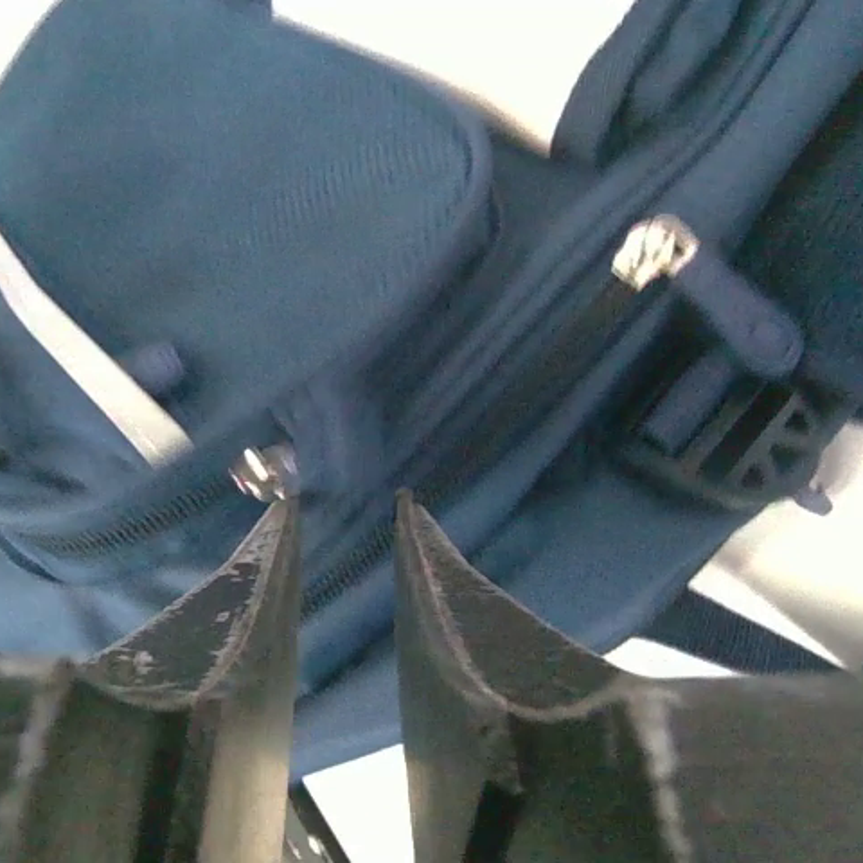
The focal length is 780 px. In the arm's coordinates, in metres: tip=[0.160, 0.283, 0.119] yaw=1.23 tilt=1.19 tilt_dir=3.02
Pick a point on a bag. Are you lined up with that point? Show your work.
Bag: at (263, 288)
Where the gripper would land if lowered vertically: (522, 559)
Gap right in the image ≈ -0.023 m
Gap up in the image ≈ 0.054 m
Image right, in the arm's axes = (cos(yaw), sin(yaw)) = (cos(1.23), sin(1.23)) = (0.334, 0.942)
Image up, in the arm's axes = (-sin(yaw), cos(yaw)) = (-0.942, 0.334)
Move = gap right × image right + gap up × image up = -0.023 × (0.334, 0.942) + 0.054 × (-0.942, 0.334) = (-0.059, -0.004) m
Target = tip + move = (0.160, 0.283) + (-0.059, -0.004) = (0.101, 0.279) m
Distance to move = √((-0.059)² + (-0.004)²) = 0.059 m
Lined up (within 0.02 m)? 0.059 ≥ 0.02, so no
